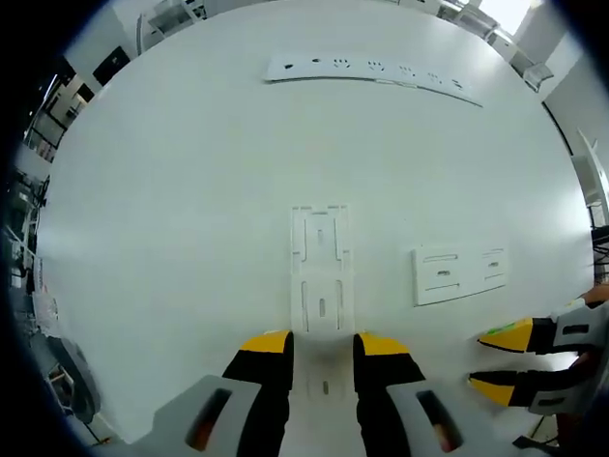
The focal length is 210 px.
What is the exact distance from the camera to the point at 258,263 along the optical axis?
135mm

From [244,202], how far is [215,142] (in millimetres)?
74

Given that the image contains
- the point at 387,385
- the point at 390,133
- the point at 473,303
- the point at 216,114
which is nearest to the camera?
the point at 387,385

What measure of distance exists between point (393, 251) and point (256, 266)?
94 mm

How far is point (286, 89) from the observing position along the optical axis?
17.5 cm

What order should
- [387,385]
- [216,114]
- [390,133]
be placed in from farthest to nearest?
[216,114] → [390,133] → [387,385]

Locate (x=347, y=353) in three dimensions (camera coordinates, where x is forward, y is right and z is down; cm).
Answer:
(11.5, 2.7, 8.3)

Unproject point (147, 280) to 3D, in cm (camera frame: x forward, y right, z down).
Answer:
(14.0, -14.3, 4.5)

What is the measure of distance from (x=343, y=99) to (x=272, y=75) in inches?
3.58

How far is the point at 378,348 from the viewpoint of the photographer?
7.6cm

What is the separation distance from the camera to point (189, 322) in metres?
0.129

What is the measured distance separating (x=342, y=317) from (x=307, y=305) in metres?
0.024

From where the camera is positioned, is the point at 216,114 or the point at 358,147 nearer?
the point at 358,147

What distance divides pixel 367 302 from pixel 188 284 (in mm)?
133

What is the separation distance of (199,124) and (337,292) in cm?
20.7

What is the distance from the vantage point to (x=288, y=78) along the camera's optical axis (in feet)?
0.591

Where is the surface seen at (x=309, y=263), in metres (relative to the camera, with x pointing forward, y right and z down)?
(0.132, 0.003, 0.023)

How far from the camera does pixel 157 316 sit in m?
0.132

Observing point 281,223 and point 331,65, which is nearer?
point 281,223

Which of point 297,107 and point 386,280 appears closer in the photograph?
point 386,280

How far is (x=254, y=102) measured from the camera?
6.81 inches

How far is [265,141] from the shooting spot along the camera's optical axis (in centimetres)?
15.9

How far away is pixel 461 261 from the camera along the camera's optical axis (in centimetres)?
12.1
